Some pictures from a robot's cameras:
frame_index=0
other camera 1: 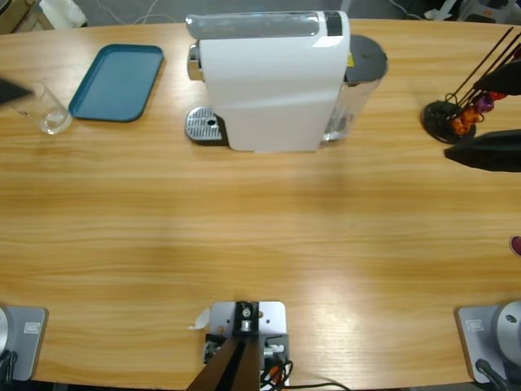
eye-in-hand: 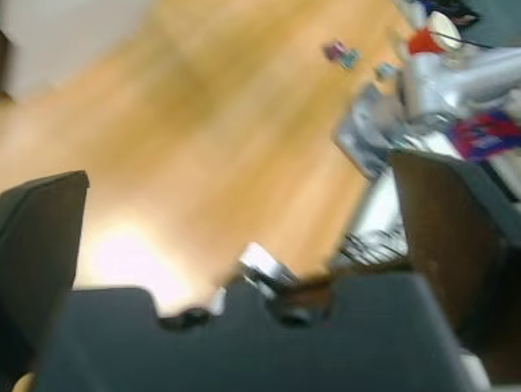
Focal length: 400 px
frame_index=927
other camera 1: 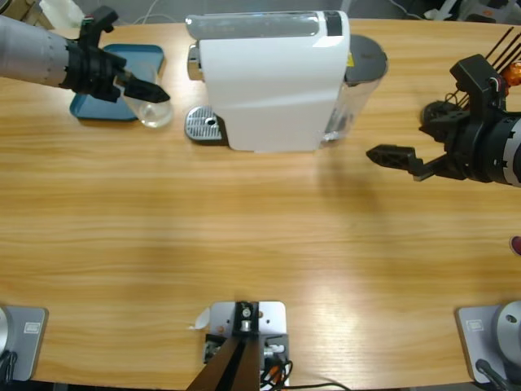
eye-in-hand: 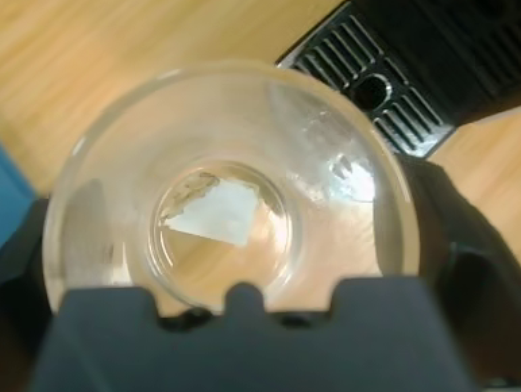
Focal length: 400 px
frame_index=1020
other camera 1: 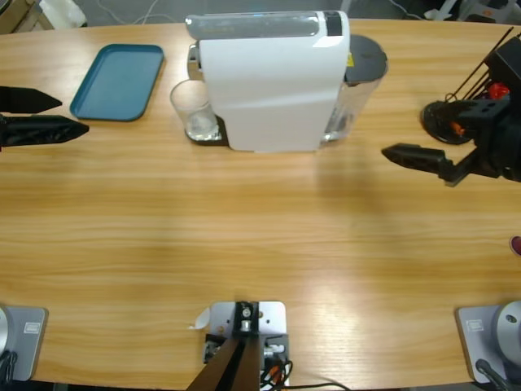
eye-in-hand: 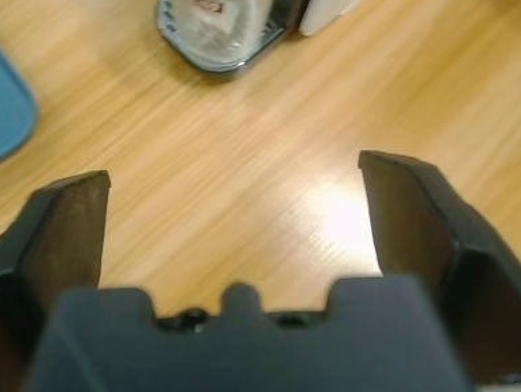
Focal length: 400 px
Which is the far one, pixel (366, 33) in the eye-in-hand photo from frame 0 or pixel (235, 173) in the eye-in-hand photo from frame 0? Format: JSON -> {"result": "pixel (366, 33) in the eye-in-hand photo from frame 0"}
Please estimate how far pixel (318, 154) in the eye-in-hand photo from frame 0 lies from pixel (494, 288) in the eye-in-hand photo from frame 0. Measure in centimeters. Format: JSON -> {"result_cm": 57.6}
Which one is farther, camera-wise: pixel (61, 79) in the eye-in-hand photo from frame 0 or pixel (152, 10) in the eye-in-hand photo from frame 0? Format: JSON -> {"result": "pixel (152, 10) in the eye-in-hand photo from frame 0"}
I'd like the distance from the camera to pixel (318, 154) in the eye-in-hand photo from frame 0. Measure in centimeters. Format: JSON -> {"result_cm": 64.6}
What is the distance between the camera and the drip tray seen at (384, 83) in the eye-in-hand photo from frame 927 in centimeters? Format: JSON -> {"result_cm": 20.3}
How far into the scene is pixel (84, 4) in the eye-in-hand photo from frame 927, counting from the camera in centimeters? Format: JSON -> {"result_cm": 19.8}
